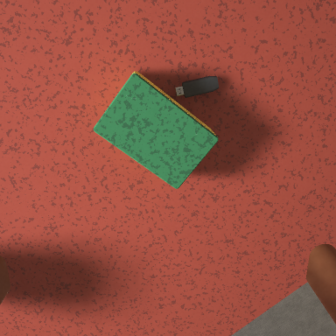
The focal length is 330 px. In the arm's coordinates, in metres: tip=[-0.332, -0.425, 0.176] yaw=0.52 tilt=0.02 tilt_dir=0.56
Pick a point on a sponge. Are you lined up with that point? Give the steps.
Sponge: pixel (156, 130)
Going straight down, the gripper lands at: (153, 128)
Error right in the image ≈ 0.003 m
Error up in the image ≈ -0.002 m
Image right, in the arm's axes = (cos(yaw), sin(yaw)) = (cos(0.52), sin(0.52)) = (0.868, 0.497)
Image up, in the arm's axes = (-sin(yaw), cos(yaw)) = (-0.497, 0.868)
Move = error right × image right + error up × image up = 0.003 × (0.868, 0.497) + (-0.002) × (-0.497, 0.868) = (0.004, 0.000) m
Goal = tip + move = (-0.332, -0.425) + (0.004, 0.000) = (-0.328, -0.425) m
Distance to move = √(0.004² + 0.000²) = 0.004 m
Lined up (within 0.02 m)? 0.004 < 0.02, so yes
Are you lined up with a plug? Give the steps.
Plug: pixel (198, 87)
Going straight down, the gripper lands at: (153, 128)
Error right in the image ≈ 0.043 m
Error up in the image ≈ 0.031 m
Image right, in the arm's axes = (cos(yaw), sin(yaw)) = (cos(0.52), sin(0.52)) = (0.868, 0.497)
Image up, in the arm's axes = (-sin(yaw), cos(yaw)) = (-0.497, 0.868)
Move = error right × image right + error up × image up = 0.043 × (0.868, 0.497) + 0.031 × (-0.497, 0.868) = (0.022, 0.048) m
Goal = tip + move = (-0.332, -0.425) + (0.022, 0.048) = (-0.310, -0.377) m
Distance to move = √(0.022² + 0.048²) = 0.053 m
Lined up (within 0.02 m)? 0.053 ≥ 0.02, so no
